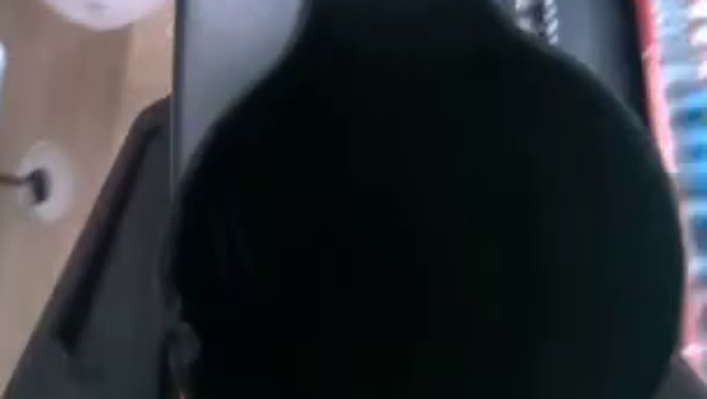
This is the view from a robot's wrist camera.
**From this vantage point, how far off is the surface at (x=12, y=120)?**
approx. 19.9 inches

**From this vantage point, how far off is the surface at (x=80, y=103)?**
approx. 23.4 inches

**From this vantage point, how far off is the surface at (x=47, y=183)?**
approx. 21.7 inches

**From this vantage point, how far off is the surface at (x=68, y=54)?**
approx. 22.8 inches

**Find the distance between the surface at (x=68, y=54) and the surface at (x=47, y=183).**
approx. 4.2 inches

